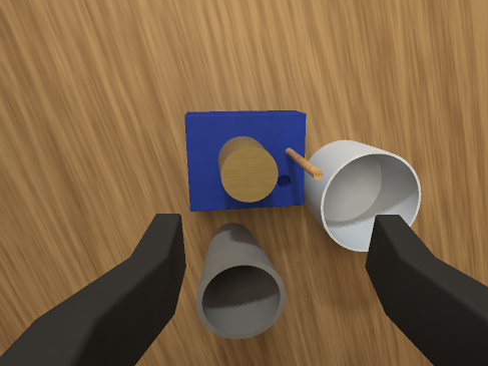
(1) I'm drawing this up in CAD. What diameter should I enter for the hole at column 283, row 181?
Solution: 0.010 m
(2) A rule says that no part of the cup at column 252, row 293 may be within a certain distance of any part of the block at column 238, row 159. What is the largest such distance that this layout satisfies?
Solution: 0.021 m
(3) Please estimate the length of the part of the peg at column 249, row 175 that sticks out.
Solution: 0.043 m
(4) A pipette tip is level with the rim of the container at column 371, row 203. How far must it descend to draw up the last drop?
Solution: 0.053 m
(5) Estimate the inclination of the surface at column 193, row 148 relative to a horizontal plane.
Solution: 0 degrees
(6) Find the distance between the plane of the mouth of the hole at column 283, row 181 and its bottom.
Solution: 0.006 m
